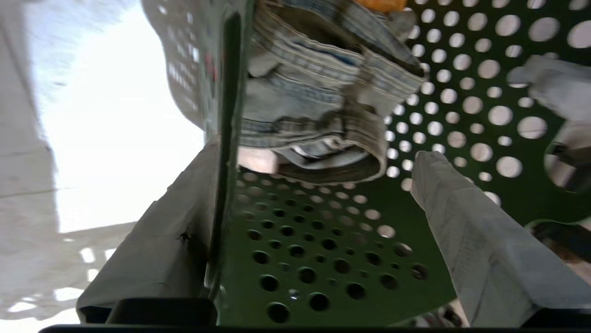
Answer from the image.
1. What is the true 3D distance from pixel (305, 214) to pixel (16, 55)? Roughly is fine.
approximately 15 in
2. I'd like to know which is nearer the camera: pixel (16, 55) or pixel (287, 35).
pixel (287, 35)
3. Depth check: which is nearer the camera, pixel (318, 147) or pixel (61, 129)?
pixel (318, 147)
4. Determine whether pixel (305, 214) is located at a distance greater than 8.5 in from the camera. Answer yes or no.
yes
